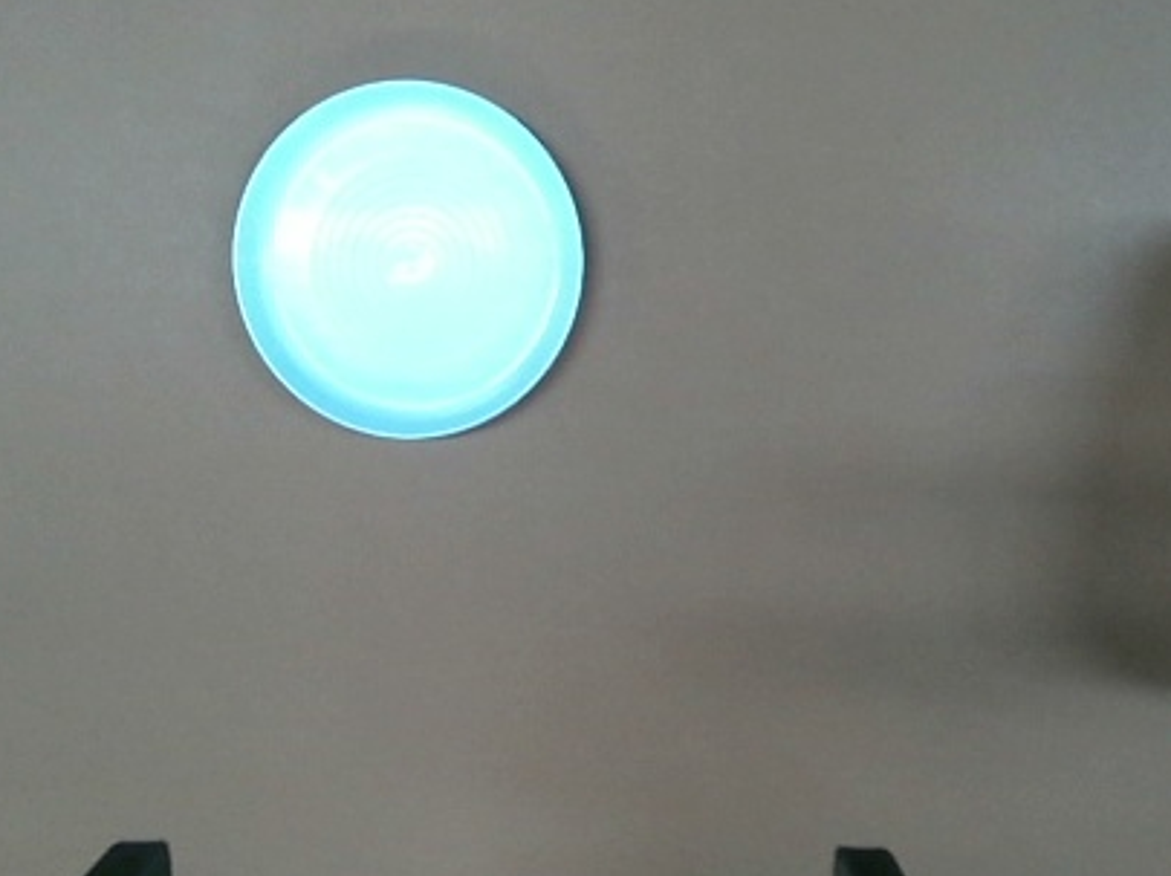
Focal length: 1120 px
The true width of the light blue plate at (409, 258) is 19cm.
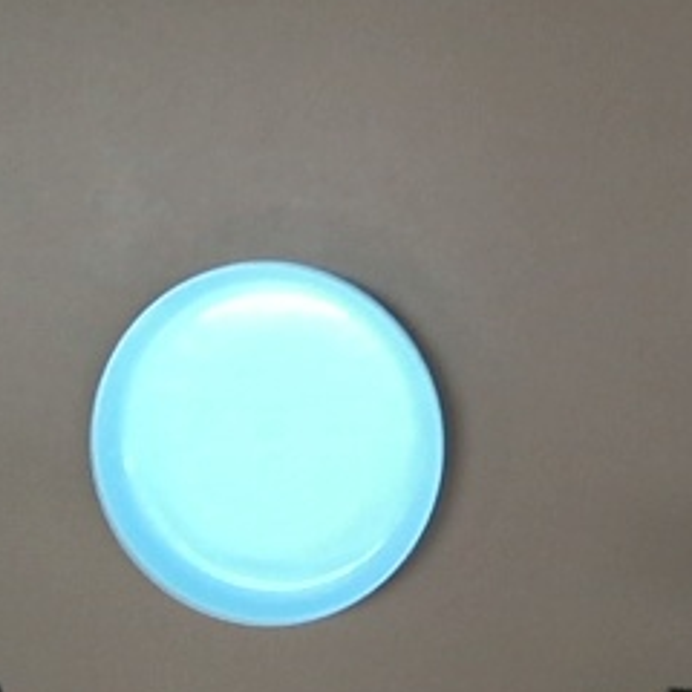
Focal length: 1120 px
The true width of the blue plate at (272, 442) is 19cm.
